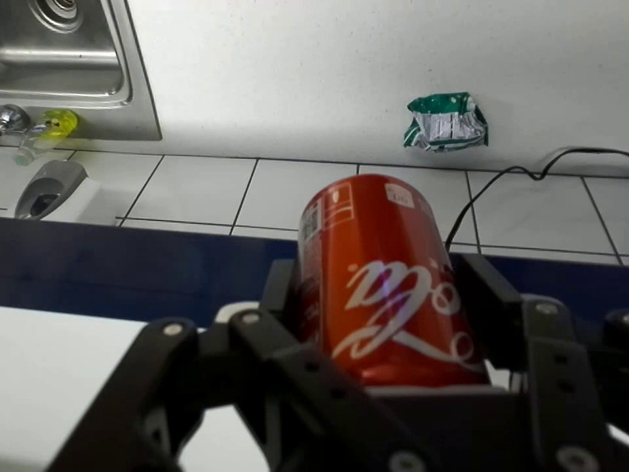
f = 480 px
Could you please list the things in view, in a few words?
Red can, black gripper, green and silver packet, black cable, metal sink, white tiles
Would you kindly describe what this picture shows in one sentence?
A black gripper holds a red can with white lettering above a light countertop, with a crumpled green and silver packet, a black cable and a metal sink nearby.
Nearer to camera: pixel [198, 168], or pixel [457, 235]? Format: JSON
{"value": "pixel [457, 235]"}
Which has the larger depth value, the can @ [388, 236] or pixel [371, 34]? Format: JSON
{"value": "pixel [371, 34]"}
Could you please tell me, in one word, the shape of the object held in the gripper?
Cylindrical
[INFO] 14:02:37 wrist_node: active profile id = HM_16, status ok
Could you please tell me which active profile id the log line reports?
HM_16
